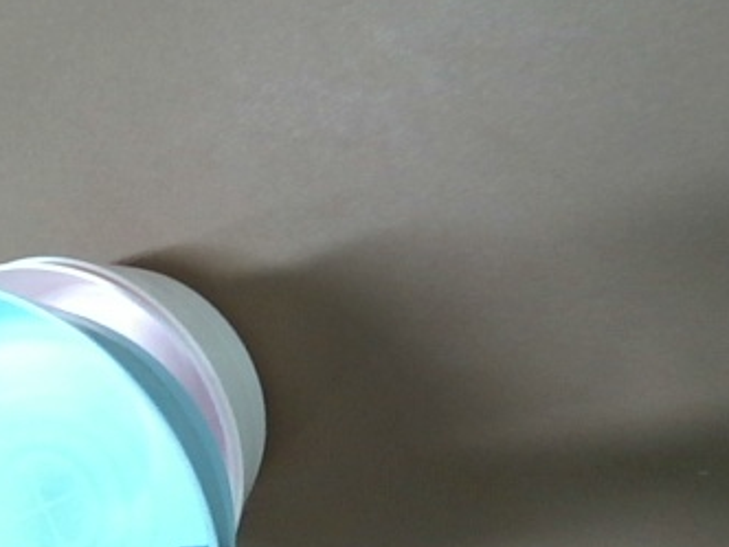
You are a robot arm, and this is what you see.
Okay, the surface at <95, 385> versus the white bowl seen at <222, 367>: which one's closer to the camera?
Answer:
surface at <95, 385>
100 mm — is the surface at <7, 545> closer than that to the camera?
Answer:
No.
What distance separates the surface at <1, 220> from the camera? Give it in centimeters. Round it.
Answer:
30
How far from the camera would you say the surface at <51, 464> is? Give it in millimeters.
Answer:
195
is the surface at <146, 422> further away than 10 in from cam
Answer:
No.
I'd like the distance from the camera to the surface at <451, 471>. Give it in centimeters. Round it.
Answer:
27
